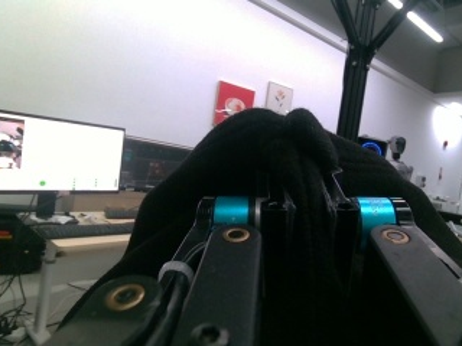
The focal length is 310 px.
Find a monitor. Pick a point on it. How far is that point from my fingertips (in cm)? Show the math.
Where the fingertips would meet: at (292, 193), depth ≈ 11.4 cm
Monitor: at (41, 154), depth ≈ 143.5 cm
Ahead = object depth − fingertip depth = 143.5 − 11.4 = 132.1 cm
Right of the fingertips ≈ -104.7 cm
Down from the fingertips ≈ -9.1 cm
Straight-line distance = √(ahead² + right² + down²) = √(132.1² + (-104.7)² + (-9.1)²) = 168.8 cm
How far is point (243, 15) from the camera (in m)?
3.479
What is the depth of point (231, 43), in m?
3.427
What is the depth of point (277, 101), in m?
3.840
